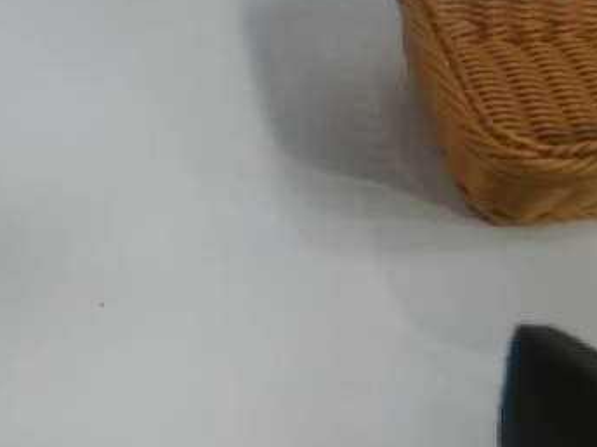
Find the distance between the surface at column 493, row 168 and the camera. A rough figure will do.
about 41 cm
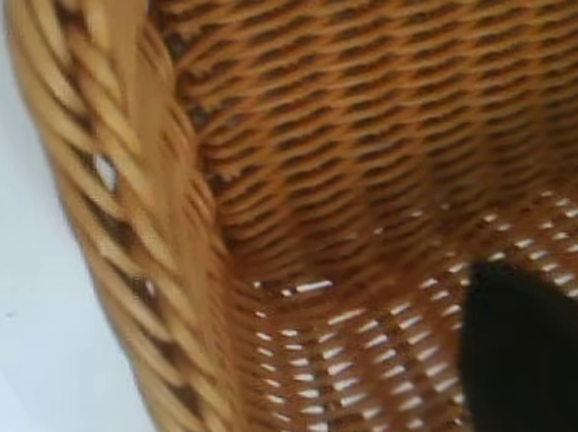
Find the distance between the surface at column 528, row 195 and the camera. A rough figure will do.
about 28 cm
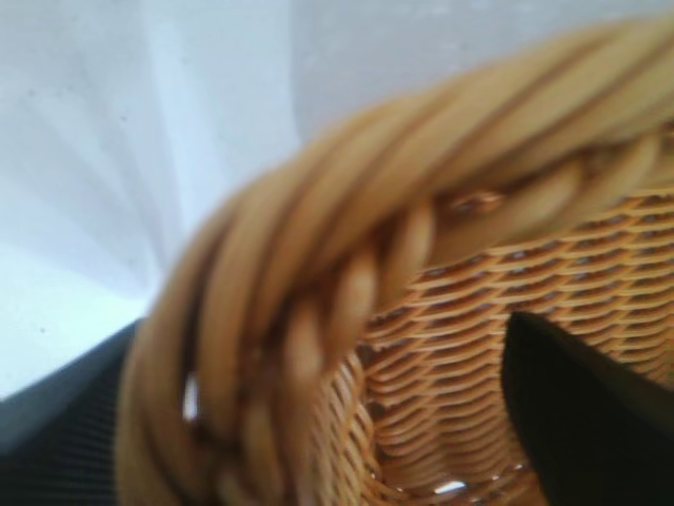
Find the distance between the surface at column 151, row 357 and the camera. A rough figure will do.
about 11 cm
